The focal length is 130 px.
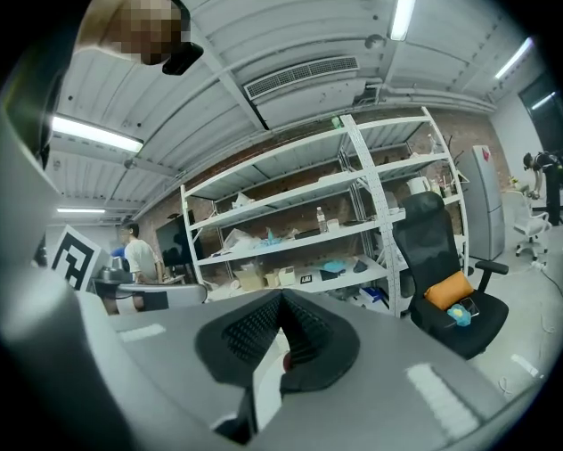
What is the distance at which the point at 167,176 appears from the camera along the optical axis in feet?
6.622

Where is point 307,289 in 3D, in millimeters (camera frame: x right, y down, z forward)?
(216, 526, 1038)

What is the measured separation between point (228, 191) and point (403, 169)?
6.779 feet

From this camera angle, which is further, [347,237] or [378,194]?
[347,237]

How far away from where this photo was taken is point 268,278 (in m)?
1.212

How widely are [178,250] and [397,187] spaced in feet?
10.112

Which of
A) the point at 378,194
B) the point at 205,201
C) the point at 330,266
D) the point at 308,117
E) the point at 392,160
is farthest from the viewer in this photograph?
the point at 205,201

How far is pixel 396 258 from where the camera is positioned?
0.841 meters

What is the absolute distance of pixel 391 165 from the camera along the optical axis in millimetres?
817

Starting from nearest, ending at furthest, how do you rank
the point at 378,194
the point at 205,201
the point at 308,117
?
the point at 378,194 < the point at 308,117 < the point at 205,201

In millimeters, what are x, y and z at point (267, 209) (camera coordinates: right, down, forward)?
(-156, -186, 1499)

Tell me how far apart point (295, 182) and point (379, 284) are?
63.36 inches

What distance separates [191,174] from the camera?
2.015 m

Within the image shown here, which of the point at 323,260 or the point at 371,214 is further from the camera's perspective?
the point at 323,260

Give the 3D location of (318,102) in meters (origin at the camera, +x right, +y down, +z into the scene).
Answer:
(0.431, -1.443, 1.202)

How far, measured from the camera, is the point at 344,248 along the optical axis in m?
1.501

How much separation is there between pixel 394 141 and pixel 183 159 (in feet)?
10.642

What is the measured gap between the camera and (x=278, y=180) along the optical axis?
170.0cm

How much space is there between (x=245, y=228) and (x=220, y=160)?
1.202 metres

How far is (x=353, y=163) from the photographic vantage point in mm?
1417

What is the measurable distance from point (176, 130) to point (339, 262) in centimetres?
258.5

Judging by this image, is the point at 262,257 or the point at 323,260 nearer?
the point at 323,260

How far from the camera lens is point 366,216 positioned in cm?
138.4
